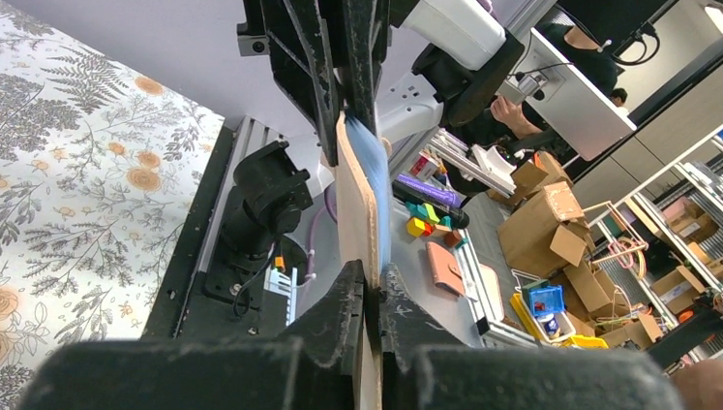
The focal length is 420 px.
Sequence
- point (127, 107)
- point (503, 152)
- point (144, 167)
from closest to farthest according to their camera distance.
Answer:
1. point (144, 167)
2. point (127, 107)
3. point (503, 152)

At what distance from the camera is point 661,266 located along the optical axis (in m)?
3.299

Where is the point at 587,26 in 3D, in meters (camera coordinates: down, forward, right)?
(-0.331, 0.764, 0.422)

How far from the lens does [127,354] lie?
34 millimetres

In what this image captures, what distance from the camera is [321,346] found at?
2.95 inches

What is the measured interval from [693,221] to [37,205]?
4.240m

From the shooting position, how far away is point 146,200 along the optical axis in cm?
52.1

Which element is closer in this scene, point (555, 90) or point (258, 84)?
point (258, 84)

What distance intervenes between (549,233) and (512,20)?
260.3cm

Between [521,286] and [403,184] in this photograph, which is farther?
[521,286]

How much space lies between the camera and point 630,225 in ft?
11.779

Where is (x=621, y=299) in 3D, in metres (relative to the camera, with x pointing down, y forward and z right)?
(0.700, 2.960, 1.925)

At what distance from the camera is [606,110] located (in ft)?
2.866

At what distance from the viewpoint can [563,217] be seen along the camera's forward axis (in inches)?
116.43

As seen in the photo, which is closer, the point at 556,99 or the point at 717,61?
the point at 556,99

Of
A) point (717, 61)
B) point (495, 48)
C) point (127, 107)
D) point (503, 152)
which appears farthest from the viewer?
point (717, 61)

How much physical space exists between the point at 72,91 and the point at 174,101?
14.7cm

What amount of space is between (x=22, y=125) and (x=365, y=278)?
1.793ft

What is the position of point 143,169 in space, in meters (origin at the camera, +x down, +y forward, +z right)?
(-0.046, 0.552, -0.284)

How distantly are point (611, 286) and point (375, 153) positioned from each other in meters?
3.521

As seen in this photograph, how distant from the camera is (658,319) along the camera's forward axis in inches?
116.05

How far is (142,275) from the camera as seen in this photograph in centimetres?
44.8

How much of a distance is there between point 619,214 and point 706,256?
735 millimetres
